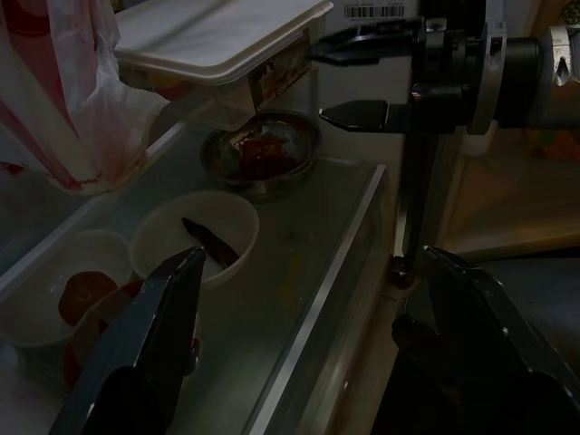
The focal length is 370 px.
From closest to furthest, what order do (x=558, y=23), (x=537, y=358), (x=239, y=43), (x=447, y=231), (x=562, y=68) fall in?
(x=537, y=358) < (x=562, y=68) < (x=239, y=43) < (x=558, y=23) < (x=447, y=231)

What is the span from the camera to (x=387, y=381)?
0.661 m

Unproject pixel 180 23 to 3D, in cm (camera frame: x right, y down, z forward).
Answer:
(-10.3, -17.6, 33.8)

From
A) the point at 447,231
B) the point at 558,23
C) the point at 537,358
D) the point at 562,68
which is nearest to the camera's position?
the point at 537,358

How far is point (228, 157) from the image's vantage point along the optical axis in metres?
0.575

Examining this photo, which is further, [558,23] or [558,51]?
[558,23]

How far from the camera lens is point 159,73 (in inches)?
11.16

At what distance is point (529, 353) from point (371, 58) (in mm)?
223

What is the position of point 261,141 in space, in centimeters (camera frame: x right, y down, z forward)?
(-4.9, -11.5, 58.6)

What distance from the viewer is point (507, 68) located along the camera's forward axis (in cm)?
21.0

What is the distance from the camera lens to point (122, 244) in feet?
1.579

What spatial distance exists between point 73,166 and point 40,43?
0.077 meters

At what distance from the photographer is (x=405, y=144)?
53.9cm

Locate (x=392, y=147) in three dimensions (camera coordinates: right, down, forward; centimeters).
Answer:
(14.9, -9.9, 54.8)

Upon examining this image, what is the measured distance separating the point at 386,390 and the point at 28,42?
26.88 inches

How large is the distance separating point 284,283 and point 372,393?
34.3cm

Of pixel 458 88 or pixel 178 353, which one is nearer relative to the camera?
pixel 178 353

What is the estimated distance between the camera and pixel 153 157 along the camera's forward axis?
0.307m

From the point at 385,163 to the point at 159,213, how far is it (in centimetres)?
34.0

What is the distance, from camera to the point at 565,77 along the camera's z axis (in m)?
0.197

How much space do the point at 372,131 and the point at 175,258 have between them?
223 mm

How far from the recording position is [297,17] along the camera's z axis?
32.1 centimetres

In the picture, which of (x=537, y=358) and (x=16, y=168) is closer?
(x=537, y=358)
